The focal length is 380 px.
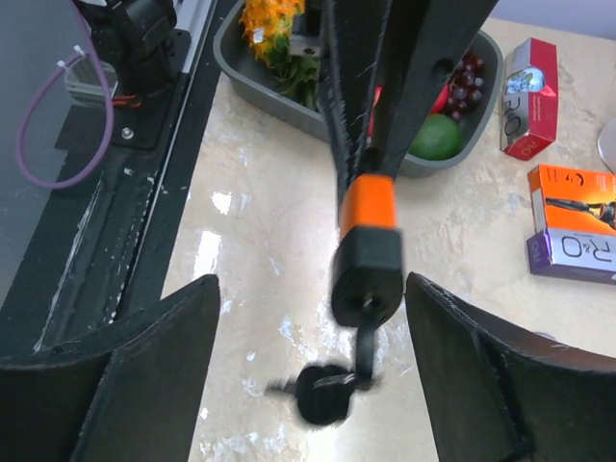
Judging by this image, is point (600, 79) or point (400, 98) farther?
point (600, 79)

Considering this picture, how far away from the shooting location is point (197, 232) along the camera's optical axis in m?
0.44

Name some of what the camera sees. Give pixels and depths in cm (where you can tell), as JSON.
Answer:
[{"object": "key", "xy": [365, 332], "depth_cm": 12.0}, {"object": "fruit tray", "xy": [251, 78]}]

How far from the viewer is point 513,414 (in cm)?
6.9

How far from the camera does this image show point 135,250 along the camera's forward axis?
0.43m

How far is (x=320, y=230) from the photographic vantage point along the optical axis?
1.505 feet

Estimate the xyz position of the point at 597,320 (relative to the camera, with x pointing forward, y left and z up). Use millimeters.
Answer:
(455, -342, -101)

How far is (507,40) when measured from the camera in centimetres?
60.9

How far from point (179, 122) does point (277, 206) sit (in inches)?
7.00

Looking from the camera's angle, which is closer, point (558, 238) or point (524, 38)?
point (558, 238)

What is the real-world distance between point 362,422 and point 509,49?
23.57 inches

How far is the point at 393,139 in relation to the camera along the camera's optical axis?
0.15 meters

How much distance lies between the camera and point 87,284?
15.90 inches

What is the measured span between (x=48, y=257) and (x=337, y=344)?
0.33m

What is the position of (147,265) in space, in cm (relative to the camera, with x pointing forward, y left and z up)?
(42.6, 19.0, -3.2)

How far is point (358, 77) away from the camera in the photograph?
0.14m

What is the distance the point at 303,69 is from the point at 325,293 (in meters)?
0.27

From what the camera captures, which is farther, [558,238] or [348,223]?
[558,238]
